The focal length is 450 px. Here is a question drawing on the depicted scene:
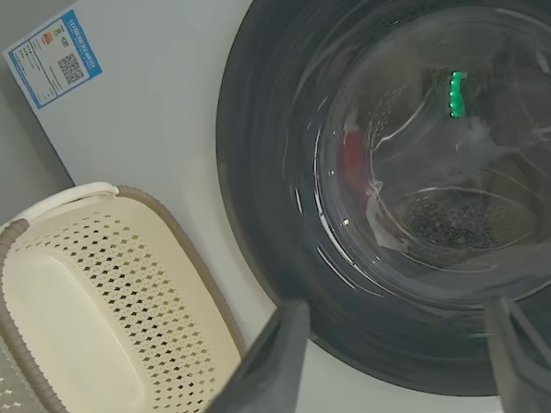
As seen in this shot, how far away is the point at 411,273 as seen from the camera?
0.493 meters

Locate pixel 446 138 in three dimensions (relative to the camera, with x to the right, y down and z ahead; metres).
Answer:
(0.181, -0.076, 0.472)

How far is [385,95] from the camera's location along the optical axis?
47.5cm

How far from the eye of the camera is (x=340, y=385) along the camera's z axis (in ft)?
1.777

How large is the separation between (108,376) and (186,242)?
0.182 m

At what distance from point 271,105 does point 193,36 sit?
108 millimetres

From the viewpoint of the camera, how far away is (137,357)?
58.7 cm

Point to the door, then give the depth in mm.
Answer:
(260,139), 476 mm

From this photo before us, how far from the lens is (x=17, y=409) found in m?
0.376

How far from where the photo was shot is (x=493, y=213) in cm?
46.7

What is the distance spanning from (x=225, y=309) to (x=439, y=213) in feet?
0.917

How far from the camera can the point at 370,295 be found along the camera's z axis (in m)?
0.486

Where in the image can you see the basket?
(18, 295)

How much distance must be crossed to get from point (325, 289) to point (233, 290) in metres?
0.127

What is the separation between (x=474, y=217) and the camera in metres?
0.477

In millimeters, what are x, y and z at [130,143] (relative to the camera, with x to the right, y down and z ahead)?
(-153, -67, 562)

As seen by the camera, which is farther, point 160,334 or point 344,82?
point 160,334

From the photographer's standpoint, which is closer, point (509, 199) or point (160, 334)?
point (509, 199)
